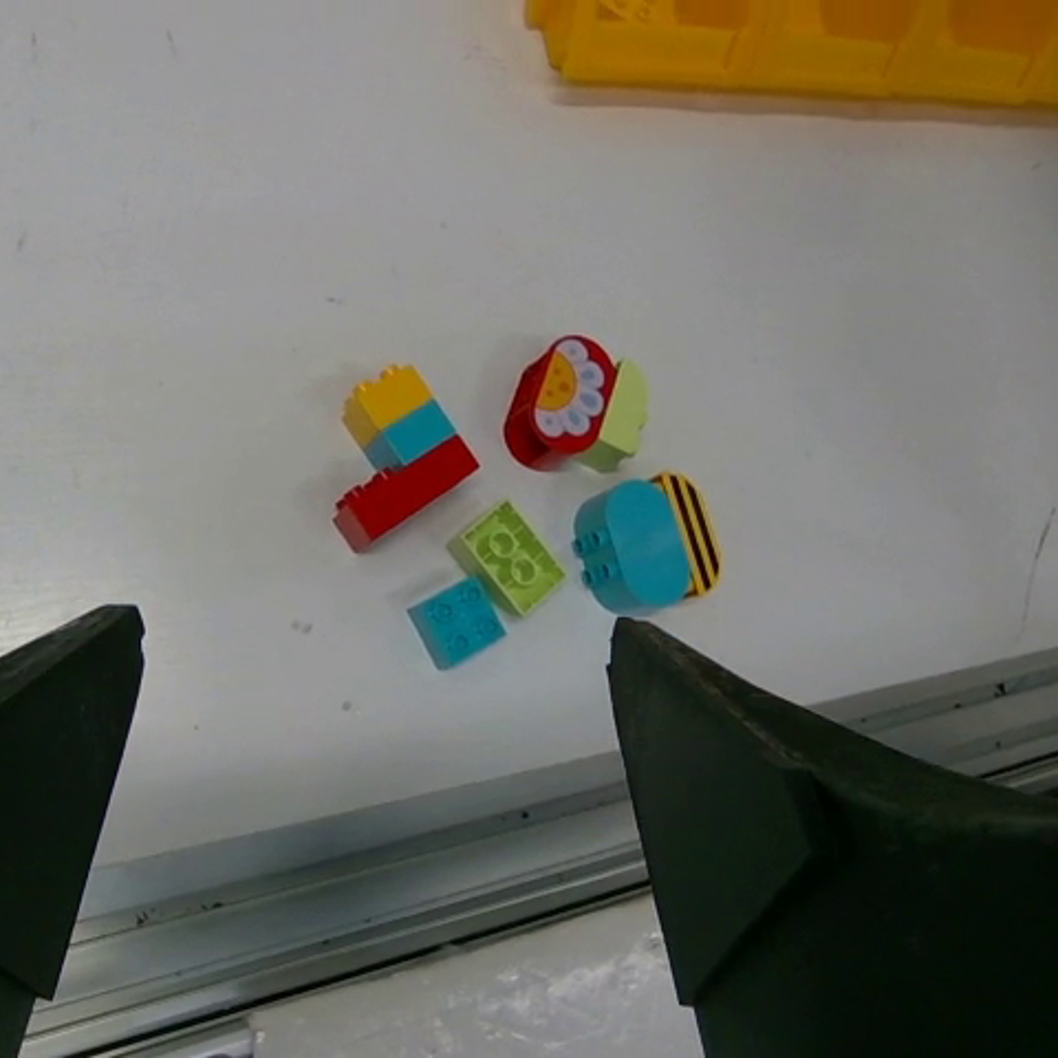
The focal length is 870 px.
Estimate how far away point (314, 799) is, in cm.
37.3
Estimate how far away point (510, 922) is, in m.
0.395
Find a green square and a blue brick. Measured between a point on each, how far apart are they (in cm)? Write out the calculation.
Green square: pixel (501, 549), depth ≈ 40.6 cm
Blue brick: pixel (457, 622), depth ≈ 39.0 cm
Gap across the image ≈ 3.9 cm
Depth gap = 40.6 - 39.0 = 1.6 cm
Total distance = √(gap across the image² + depth gap²) = √(3.9² + 1.6²) = 4.2 cm
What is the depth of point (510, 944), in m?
0.380
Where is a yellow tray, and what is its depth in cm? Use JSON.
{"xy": [922, 49], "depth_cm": 52.7}
